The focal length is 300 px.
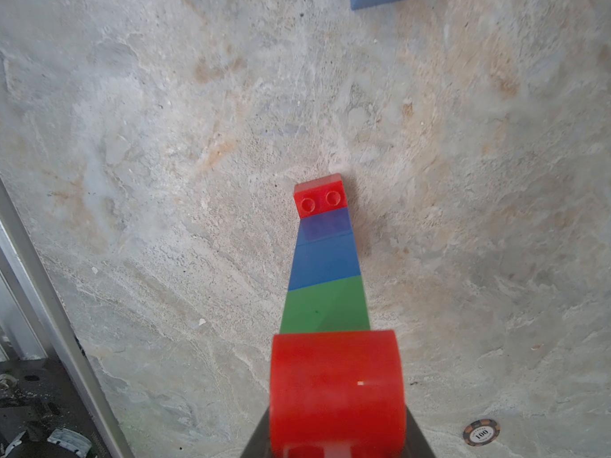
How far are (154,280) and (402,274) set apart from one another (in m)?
0.186

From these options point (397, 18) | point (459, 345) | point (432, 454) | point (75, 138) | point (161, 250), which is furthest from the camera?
point (459, 345)

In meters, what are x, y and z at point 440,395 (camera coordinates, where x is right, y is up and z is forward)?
(0.133, -0.152, 0.275)

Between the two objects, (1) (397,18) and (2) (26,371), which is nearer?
(1) (397,18)

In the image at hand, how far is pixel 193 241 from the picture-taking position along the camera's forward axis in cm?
22.1

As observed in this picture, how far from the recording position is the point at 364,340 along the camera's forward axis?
0.076 m

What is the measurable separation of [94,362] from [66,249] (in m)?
0.101

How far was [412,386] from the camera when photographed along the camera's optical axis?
0.889 ft

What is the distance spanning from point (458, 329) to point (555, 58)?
0.631ft

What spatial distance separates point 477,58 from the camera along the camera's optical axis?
167mm

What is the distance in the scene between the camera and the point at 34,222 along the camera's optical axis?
0.222 meters

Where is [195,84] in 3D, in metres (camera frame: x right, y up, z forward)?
(-0.061, 0.076, 0.181)

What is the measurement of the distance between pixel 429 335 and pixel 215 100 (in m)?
0.231

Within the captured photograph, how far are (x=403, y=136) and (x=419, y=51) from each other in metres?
0.043

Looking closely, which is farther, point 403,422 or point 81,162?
point 81,162

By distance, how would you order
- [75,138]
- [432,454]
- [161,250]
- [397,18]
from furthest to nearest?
1. [161,250]
2. [75,138]
3. [397,18]
4. [432,454]

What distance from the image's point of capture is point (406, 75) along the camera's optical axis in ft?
0.565

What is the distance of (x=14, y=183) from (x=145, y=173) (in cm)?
8.3

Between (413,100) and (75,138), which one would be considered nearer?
(413,100)

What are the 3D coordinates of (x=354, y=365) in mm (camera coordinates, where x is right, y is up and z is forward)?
(12, -31, 71)

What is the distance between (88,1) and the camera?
0.557 ft

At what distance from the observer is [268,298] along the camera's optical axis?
237 mm

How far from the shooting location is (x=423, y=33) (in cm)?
16.4
